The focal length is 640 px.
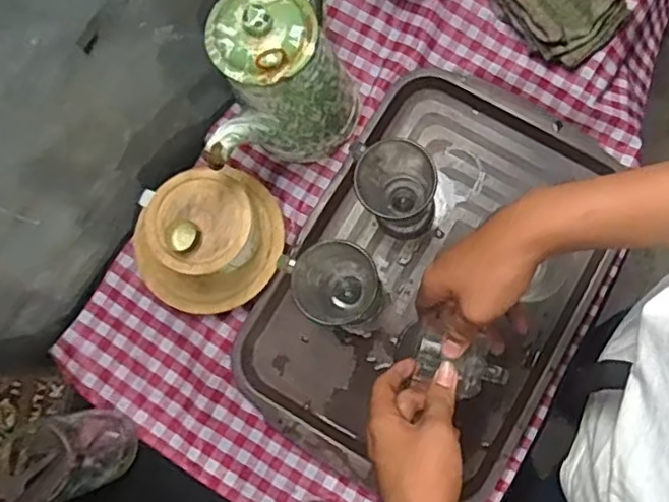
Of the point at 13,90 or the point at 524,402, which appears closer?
the point at 13,90

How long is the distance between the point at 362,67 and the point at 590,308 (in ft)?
1.234

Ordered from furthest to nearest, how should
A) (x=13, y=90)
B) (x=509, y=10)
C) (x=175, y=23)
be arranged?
(x=509, y=10), (x=175, y=23), (x=13, y=90)

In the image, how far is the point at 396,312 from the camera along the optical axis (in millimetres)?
706

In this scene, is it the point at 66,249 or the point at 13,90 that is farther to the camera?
the point at 66,249

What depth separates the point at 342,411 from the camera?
69.5 cm

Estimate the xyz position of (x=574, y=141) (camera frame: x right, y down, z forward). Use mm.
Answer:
(267, -121, 680)

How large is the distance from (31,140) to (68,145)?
0.051m

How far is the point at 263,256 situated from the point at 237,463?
21.9cm

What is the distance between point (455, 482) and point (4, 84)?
42.6cm

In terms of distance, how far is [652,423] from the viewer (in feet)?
1.227

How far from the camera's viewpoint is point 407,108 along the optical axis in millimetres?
727

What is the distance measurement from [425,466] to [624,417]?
13.4 cm

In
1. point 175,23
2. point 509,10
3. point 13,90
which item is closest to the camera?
point 13,90

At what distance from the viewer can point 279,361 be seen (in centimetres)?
71.5

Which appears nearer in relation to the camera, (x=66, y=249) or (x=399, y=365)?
(x=399, y=365)

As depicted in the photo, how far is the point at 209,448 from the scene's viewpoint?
28.20 inches

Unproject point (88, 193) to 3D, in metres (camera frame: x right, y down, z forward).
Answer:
(-0.238, -0.059, 0.668)

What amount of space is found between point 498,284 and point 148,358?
0.444m

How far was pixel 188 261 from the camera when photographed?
627 millimetres

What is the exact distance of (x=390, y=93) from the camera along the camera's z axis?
2.379 ft

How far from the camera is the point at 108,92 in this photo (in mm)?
601

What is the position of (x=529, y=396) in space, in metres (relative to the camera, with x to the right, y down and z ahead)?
(0.207, 0.153, 0.670)
